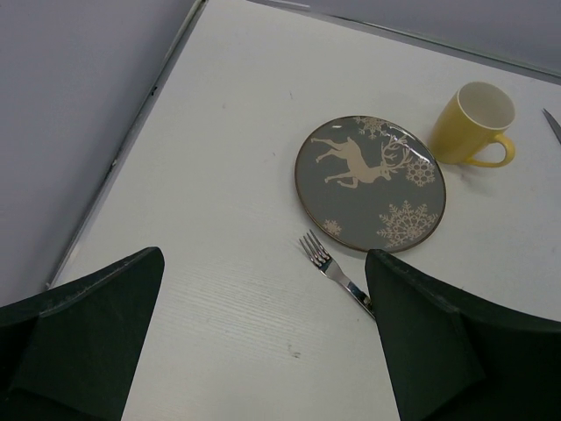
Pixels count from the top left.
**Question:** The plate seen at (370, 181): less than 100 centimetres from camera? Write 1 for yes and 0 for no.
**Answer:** 1

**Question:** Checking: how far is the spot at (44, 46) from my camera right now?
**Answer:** 33.5 centimetres.

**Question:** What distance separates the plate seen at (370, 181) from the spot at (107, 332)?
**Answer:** Just about 43.0 centimetres.

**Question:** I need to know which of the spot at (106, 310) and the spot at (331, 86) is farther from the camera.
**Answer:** That would be the spot at (331, 86).

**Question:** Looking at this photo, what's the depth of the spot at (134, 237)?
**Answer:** Roughly 42.6 centimetres from the viewpoint.

